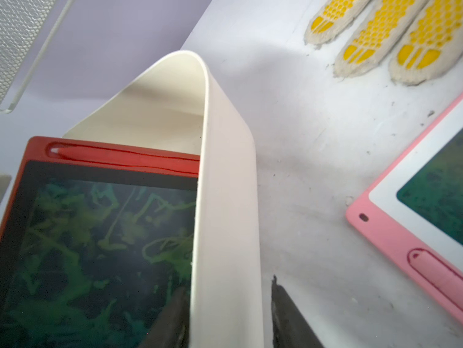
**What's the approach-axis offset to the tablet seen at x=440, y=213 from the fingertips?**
about 21 mm

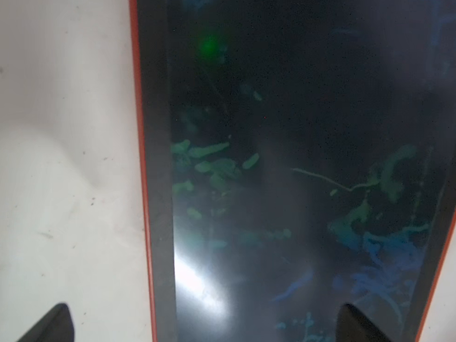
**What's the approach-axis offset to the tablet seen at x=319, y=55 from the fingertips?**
about 40 mm

